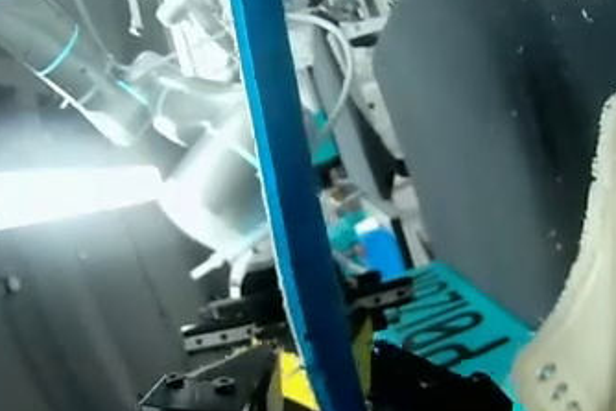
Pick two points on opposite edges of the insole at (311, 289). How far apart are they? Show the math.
True span ≈ 1.3 cm
Endpoints: (283, 297), (338, 283)
Span in pixels = √((338 − 283)² + (297 − 283)²) = 57 px
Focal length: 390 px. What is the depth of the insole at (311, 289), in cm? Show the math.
Distance from the camera = focal length × true span / span in pixels = 390 × 1.3 / 57 = 8.9 cm
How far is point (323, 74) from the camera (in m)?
1.61
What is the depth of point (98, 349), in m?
2.76
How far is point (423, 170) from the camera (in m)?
0.59
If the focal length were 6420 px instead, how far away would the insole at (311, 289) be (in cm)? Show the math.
Distance from the camera = focal length × true span / span in pixels = 6420 × 1.3 / 57 = 146.4 cm
